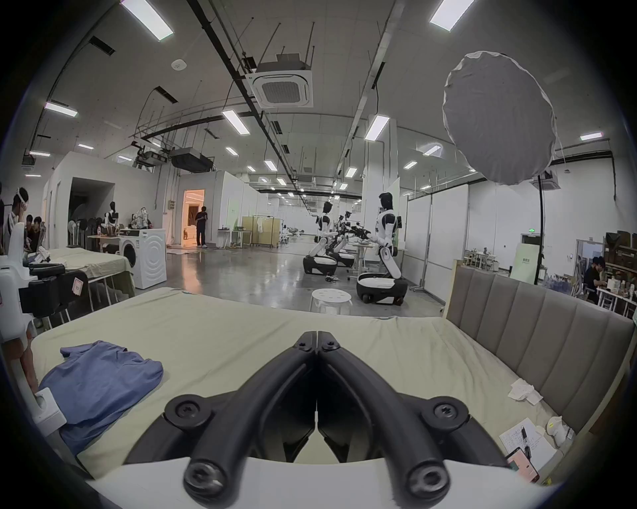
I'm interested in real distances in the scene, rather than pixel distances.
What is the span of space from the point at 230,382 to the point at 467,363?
87.8cm

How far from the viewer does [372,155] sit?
5537 mm

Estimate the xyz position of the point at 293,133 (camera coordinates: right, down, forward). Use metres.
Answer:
(-1.052, -5.004, 6.677)

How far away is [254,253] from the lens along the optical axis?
246.44 inches

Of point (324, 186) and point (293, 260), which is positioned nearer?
point (293, 260)

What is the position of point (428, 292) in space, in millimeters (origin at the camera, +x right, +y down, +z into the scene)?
(1911, 652, 2894)

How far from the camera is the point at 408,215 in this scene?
12.804 ft

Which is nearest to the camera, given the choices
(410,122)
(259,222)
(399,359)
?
(399,359)

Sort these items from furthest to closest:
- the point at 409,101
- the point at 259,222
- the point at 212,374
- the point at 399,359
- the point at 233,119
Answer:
the point at 259,222 > the point at 409,101 > the point at 233,119 > the point at 399,359 > the point at 212,374

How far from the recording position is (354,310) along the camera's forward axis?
2.251 m

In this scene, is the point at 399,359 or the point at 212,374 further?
the point at 399,359

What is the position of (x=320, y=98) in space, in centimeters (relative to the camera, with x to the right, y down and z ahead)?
(6.1, -483.6, 451.5)

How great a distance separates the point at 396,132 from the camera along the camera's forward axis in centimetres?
537.9

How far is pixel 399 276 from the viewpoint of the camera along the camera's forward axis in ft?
8.234

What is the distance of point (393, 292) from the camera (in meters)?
2.369

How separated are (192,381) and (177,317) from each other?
486 millimetres

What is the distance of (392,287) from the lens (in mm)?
2372

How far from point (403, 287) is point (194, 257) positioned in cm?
514.8

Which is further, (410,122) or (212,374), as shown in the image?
(410,122)

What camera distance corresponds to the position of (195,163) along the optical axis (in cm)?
544.1

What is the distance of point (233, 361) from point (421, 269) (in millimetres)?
3461

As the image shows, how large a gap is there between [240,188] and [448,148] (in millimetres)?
9277

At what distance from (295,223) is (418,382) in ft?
25.603
